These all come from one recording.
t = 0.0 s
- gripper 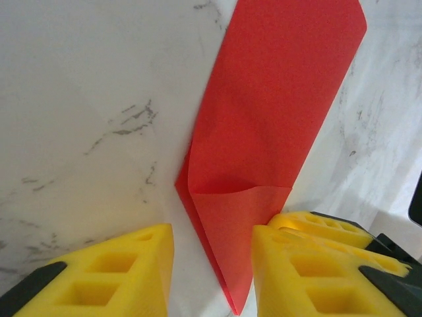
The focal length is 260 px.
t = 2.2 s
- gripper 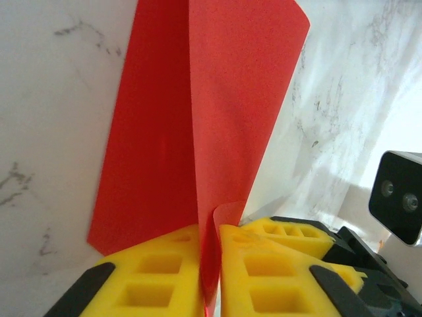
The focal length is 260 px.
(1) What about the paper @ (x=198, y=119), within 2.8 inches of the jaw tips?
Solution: Yes.
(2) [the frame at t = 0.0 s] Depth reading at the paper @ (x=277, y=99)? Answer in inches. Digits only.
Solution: 4.5
